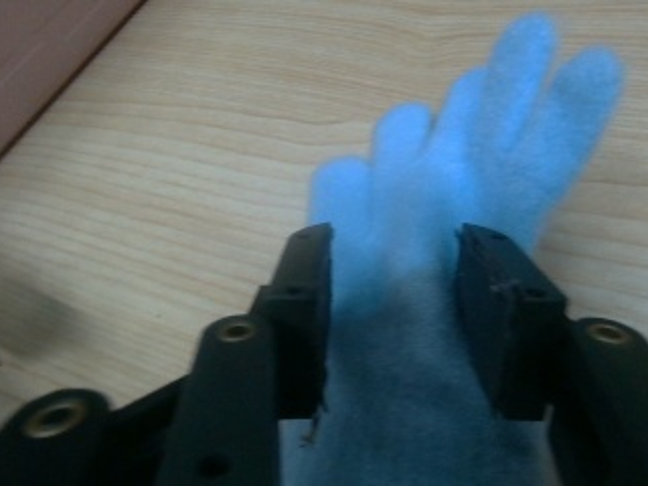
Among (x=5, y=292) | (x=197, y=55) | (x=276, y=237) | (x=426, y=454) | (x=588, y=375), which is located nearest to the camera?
(x=588, y=375)

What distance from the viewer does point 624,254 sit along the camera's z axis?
10.8 centimetres

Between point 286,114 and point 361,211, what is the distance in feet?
0.244

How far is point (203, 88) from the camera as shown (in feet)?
0.627

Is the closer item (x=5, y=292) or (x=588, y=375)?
(x=588, y=375)

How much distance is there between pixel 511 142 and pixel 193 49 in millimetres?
161

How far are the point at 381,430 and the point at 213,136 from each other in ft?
0.426

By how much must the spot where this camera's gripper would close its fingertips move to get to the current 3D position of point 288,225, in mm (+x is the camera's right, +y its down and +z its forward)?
(-27, -12, 30)

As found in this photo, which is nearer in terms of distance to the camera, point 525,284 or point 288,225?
point 525,284

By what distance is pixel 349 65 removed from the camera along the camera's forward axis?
173mm

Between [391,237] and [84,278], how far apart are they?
0.365 ft

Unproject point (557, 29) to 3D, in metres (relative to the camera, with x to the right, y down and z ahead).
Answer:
(0.085, -0.078, 0.154)

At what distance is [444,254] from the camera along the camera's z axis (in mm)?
97

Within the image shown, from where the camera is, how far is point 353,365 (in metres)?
0.090

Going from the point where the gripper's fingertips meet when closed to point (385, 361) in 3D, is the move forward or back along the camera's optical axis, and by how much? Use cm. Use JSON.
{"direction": "back", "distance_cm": 2.3}

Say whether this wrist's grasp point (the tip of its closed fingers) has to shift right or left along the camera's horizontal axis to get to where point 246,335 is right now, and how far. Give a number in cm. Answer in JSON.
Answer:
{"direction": "left", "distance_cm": 2.8}

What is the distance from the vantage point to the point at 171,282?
0.143 metres

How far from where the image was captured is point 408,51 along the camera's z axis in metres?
0.169

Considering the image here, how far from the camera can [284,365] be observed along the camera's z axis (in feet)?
0.244

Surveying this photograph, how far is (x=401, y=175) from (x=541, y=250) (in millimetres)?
39

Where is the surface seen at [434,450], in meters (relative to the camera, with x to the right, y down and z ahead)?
(0.020, 0.038, 0.080)

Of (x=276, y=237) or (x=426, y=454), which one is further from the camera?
(x=276, y=237)

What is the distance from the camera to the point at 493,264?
7.9 cm

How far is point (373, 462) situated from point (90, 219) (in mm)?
138

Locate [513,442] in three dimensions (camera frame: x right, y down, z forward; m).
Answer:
(0.035, 0.037, 0.079)

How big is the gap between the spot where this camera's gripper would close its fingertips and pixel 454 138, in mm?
39

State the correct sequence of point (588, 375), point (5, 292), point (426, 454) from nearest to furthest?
point (588, 375), point (426, 454), point (5, 292)
